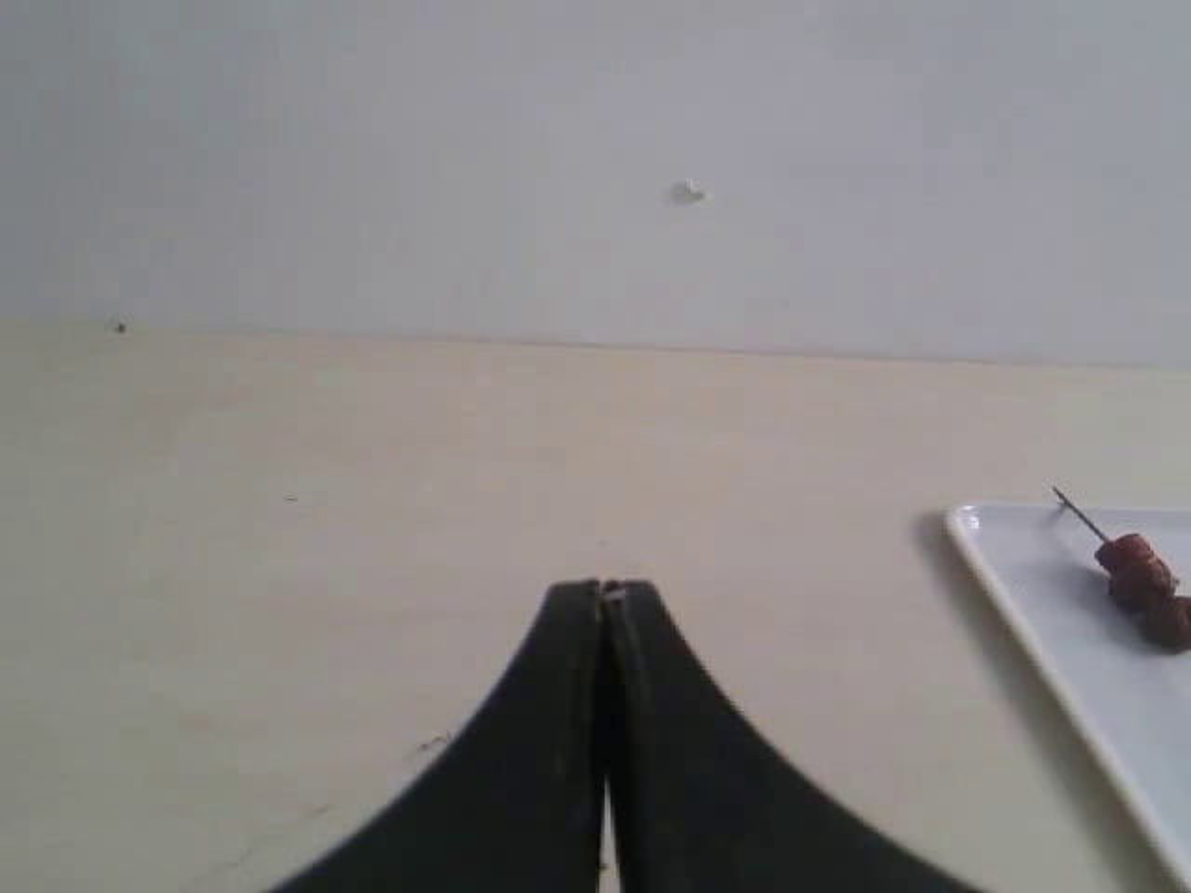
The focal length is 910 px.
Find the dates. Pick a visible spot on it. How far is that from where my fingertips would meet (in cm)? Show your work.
Where the fingertips would meet: pixel (604, 649), depth ≈ 12.0 cm
Dates: pixel (1147, 586), depth ≈ 47.2 cm
Ahead = object depth − fingertip depth = 47.2 − 12.0 = 35.2 cm
Right of the fingertips ≈ 28.2 cm
Down from the fingertips ≈ 6.1 cm
Total distance = √(ahead² + right² + down²) = √(35.2² + 28.2² + 6.1²) = 45.5 cm
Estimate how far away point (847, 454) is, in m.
0.598
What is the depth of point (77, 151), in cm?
59.1
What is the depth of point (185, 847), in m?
0.328
